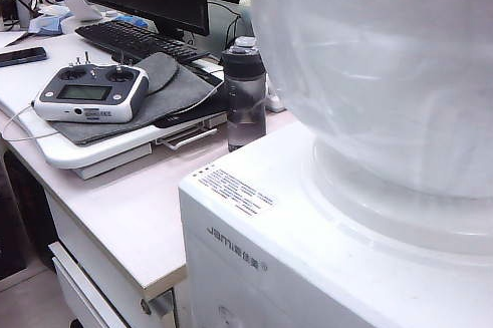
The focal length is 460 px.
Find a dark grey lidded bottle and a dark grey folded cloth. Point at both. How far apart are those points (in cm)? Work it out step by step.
Dark grey lidded bottle: pixel (246, 91), depth ≈ 75.2 cm
Dark grey folded cloth: pixel (156, 89), depth ≈ 88.9 cm
Difference across the image ≈ 17.9 cm
Depth difference = 88.9 - 75.2 = 13.7 cm
Straight-line distance = √(difference across the image² + depth difference²) = √(17.9² + 13.7²) = 22.5 cm
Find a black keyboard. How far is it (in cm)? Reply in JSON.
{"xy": [133, 37], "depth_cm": 120.1}
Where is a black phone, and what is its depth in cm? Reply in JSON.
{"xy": [12, 58], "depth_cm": 114.3}
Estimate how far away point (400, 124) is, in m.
0.236
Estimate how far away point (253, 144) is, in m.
0.416
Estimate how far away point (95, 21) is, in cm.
149.6
